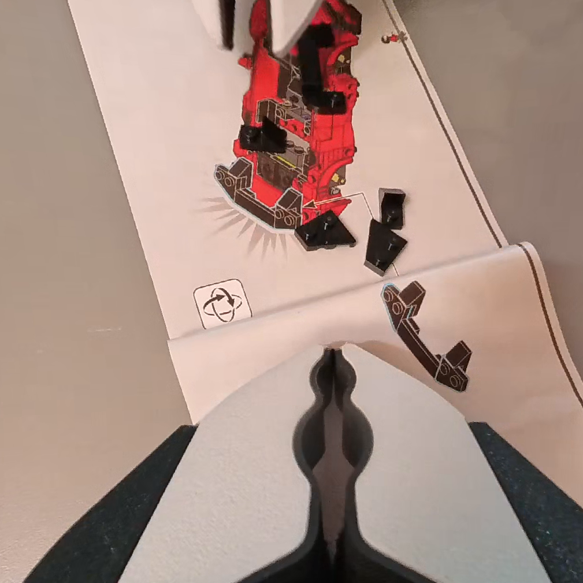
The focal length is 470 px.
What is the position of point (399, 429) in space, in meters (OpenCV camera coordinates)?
(0.022, 0.028, 0.089)

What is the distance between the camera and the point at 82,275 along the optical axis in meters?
0.16

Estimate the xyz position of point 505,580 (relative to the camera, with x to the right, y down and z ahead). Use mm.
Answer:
(30, 41, 56)

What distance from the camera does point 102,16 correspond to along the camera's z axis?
0.686 feet

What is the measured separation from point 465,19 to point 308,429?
0.21 metres

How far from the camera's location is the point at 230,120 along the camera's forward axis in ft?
0.63

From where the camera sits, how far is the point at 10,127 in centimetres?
18.5

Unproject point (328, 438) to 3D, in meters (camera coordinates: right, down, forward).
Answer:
(0.012, 0.047, 0.139)

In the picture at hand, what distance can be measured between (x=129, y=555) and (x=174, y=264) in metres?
0.11

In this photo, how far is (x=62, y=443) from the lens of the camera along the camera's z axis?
0.14 meters

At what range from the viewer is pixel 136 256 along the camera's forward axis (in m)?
0.17

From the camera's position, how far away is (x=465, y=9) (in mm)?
225

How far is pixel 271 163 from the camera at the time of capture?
0.18m

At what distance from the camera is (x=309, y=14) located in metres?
0.17
